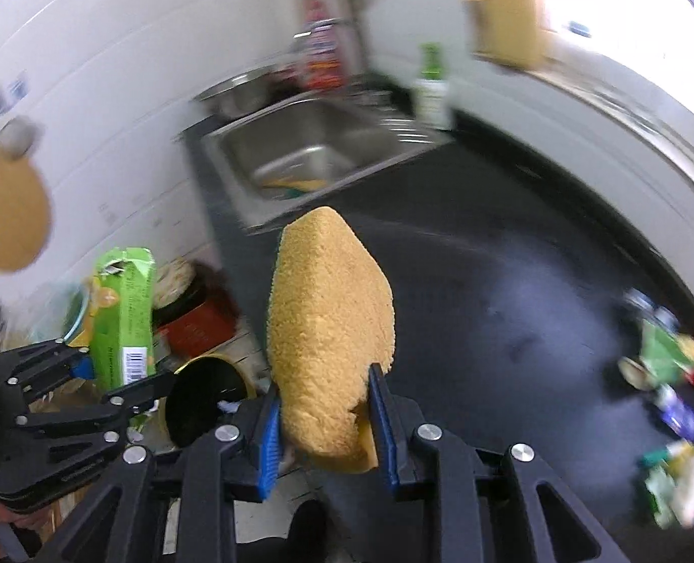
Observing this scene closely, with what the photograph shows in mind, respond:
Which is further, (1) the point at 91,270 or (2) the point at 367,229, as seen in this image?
(1) the point at 91,270

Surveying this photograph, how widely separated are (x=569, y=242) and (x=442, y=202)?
0.651 feet

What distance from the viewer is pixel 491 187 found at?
43.5 cm

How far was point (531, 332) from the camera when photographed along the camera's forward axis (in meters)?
0.293

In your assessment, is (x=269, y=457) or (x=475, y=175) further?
(x=475, y=175)

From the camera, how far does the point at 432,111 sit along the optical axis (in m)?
0.524

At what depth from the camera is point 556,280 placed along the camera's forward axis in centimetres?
32.4

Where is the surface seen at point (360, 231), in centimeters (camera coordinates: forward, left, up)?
(41.3, -1.8, 6.7)

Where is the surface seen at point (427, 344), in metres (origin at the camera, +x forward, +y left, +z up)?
(0.308, -0.083, -0.064)

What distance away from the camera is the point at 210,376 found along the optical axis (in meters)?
0.689

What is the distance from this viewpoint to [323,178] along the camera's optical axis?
0.818m

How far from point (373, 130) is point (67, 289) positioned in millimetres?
1115

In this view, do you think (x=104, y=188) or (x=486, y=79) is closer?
(x=486, y=79)

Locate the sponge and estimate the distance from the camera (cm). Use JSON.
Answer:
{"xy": [332, 332], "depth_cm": 10.7}

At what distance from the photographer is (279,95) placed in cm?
77.3

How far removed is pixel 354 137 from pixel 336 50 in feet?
0.904

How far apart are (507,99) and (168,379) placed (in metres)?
0.589

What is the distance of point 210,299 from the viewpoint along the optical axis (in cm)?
107.0
